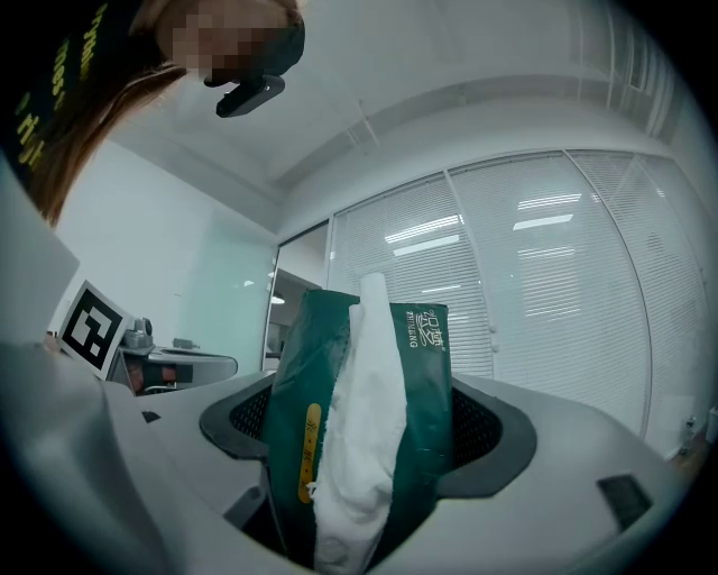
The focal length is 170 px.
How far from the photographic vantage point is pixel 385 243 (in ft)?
4.042

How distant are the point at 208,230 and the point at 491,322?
2.385m

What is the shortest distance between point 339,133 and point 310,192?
84.4cm

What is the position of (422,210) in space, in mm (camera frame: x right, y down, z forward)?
(474, -564, 1151)

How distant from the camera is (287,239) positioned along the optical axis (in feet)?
6.406

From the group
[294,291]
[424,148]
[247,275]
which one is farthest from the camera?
[294,291]

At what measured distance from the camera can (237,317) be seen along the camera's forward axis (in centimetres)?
149.3

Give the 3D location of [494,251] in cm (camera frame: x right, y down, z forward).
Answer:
(77.0, -20.2, 79.9)

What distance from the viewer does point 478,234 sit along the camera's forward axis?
873 mm

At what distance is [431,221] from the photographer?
3.548ft

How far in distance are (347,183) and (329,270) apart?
1030 millimetres

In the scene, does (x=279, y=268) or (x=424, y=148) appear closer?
(x=424, y=148)

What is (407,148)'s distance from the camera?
4.624 ft

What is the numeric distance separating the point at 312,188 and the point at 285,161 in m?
0.576

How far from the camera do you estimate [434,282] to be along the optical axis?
953mm

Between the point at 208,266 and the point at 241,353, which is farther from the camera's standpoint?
the point at 241,353

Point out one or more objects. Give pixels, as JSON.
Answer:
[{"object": "green tissue packet", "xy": [417, 393]}]

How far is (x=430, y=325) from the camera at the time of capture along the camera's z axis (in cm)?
8.8
